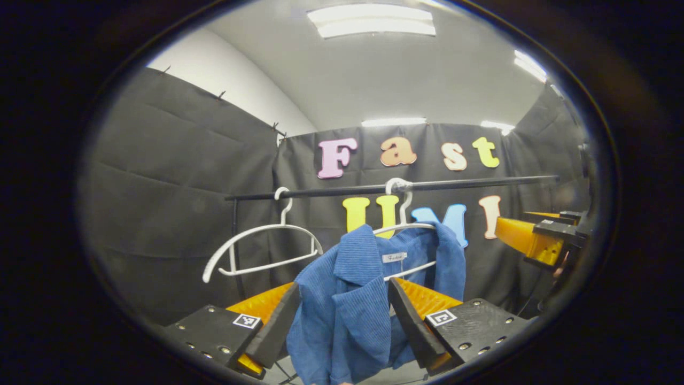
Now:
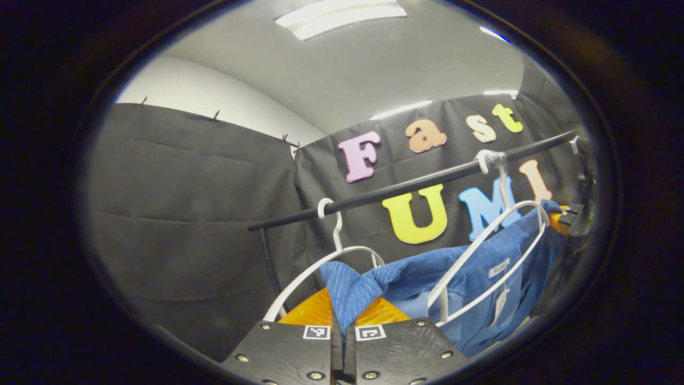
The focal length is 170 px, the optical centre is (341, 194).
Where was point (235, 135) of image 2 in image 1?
[233, 115]
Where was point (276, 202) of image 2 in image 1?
[251, 182]
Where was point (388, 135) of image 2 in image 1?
[365, 144]
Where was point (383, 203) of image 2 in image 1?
[344, 203]
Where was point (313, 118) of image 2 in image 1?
[309, 113]
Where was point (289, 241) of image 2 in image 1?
[255, 218]
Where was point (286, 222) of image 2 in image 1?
[256, 197]
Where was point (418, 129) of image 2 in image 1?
[393, 145]
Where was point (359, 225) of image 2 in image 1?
[319, 217]
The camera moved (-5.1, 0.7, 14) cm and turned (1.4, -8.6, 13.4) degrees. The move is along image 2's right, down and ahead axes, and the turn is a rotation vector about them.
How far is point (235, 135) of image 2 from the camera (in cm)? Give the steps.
Same point in image 1: (233, 115)
Lens distortion: too large to triangulate
Estimated depth: about 95.3 cm
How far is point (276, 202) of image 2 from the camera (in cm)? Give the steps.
Same point in image 1: (251, 182)
Lens distortion: too large to triangulate
Estimated depth: about 99.9 cm
